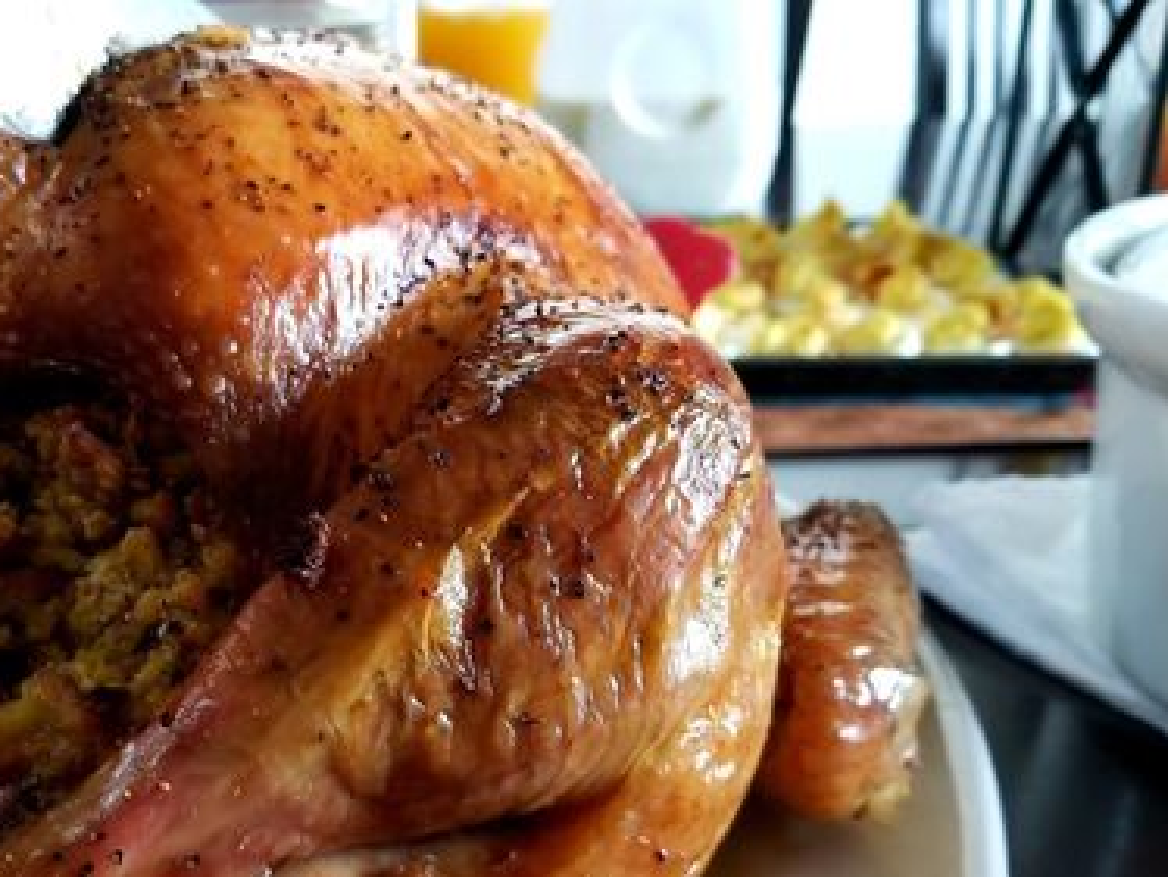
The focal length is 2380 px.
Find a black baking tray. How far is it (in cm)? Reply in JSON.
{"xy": [916, 376], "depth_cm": 169.6}
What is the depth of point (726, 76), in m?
2.511
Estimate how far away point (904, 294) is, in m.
1.852
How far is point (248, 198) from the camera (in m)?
1.076
